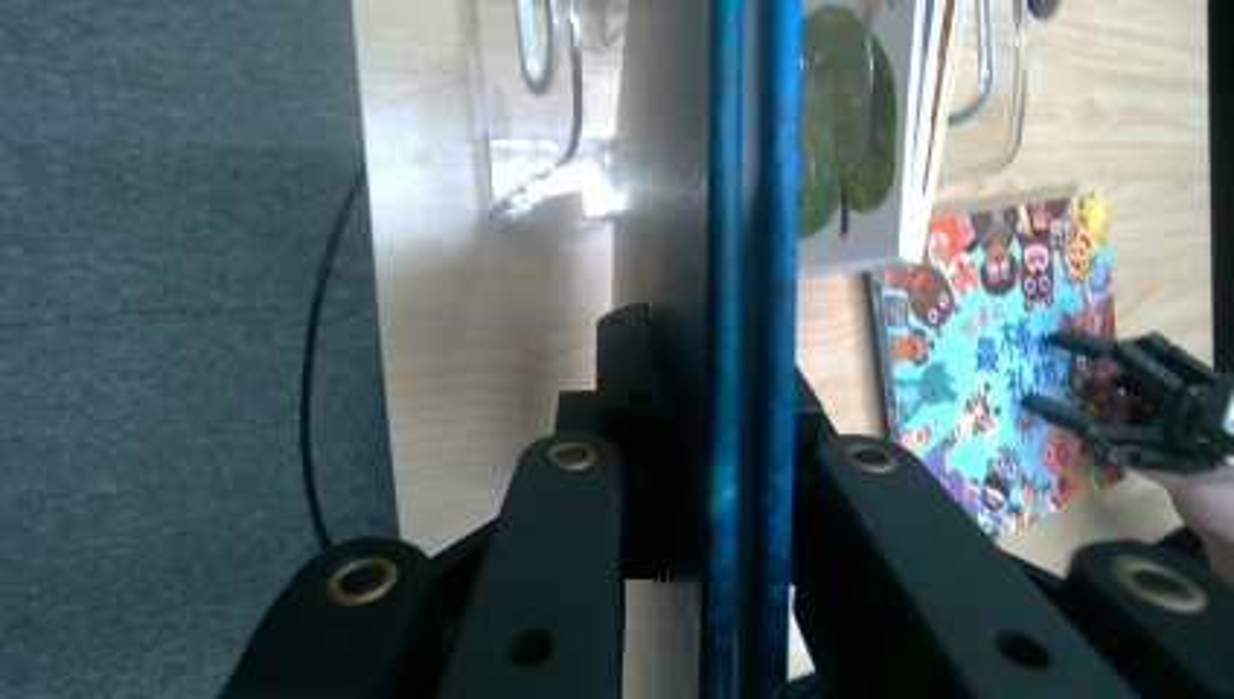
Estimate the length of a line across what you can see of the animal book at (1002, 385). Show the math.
Actual size ~ 25.3 cm
Edge pixels: (985, 211), (1016, 527)
Size in pixels = sqrt((1016 - 985)**2 + (527 - 211)**2) = 318 px
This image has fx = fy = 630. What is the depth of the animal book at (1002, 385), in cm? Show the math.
Distance from the camera = focal length * actual size / size in pixels = 630 * 25.3 / 318 = 50.1 cm
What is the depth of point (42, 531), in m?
0.783
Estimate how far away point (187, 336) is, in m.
0.838
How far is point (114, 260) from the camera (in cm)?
80.5
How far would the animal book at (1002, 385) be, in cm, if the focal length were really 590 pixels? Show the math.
Distance from the camera = focal length * actual size / size in pixels = 590 * 25.3 / 318 = 46.9 cm
